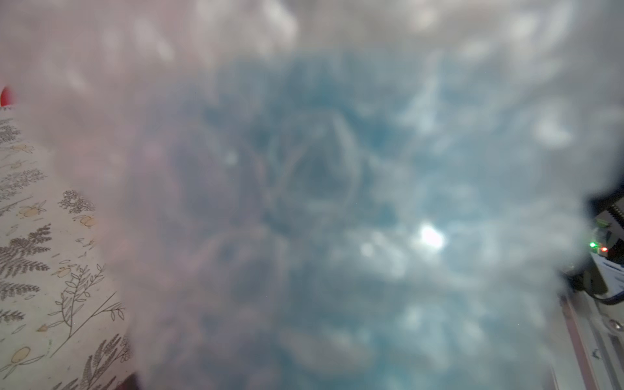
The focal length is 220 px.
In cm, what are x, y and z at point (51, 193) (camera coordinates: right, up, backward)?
(-27.1, 0.8, -23.2)

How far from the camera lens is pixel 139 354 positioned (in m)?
0.147

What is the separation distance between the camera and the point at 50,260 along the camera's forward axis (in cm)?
18.4

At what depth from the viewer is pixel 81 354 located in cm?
14.4

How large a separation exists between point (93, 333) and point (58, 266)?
0.243 ft

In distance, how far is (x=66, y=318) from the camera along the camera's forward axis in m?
0.157

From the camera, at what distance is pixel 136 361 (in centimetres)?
14.4

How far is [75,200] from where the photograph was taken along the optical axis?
0.749 ft

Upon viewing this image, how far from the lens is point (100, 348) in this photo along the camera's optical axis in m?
0.148

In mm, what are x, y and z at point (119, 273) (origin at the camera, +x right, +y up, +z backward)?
(-129, -47, -151)

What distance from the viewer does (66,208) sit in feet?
0.724

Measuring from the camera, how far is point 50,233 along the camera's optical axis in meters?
0.201

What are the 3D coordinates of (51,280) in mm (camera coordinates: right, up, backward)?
(-203, -60, -173)

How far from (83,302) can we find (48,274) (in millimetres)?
44
